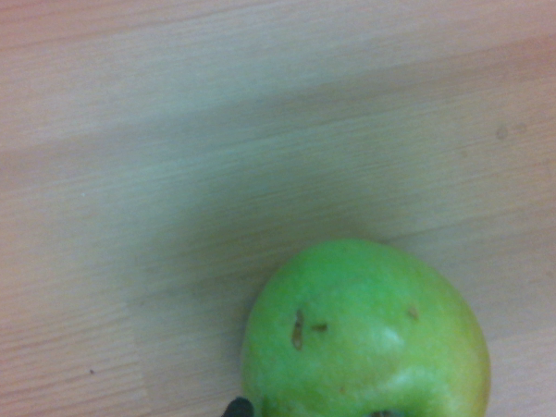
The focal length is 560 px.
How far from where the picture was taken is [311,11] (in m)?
0.170

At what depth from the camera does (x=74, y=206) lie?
16.8 centimetres

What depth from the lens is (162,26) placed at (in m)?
0.167

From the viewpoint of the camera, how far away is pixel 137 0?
0.167 meters

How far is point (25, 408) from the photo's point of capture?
17.1cm

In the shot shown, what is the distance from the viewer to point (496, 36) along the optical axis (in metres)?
0.172

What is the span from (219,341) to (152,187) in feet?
0.169

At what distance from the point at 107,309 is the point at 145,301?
0.037ft

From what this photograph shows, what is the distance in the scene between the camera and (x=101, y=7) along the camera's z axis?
0.545ft

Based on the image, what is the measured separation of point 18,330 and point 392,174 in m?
0.122

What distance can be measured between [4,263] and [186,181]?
59mm

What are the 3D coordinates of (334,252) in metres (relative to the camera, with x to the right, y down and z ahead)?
(0.014, 0.011, 0.140)

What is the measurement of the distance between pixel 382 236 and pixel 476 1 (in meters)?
0.078

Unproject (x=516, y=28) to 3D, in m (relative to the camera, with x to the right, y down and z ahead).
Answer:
(0.073, -0.055, 0.172)

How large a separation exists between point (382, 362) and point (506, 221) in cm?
7.7

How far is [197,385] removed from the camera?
0.173m

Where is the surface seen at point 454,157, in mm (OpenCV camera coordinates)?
(54, -16, 173)

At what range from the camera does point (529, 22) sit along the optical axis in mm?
172
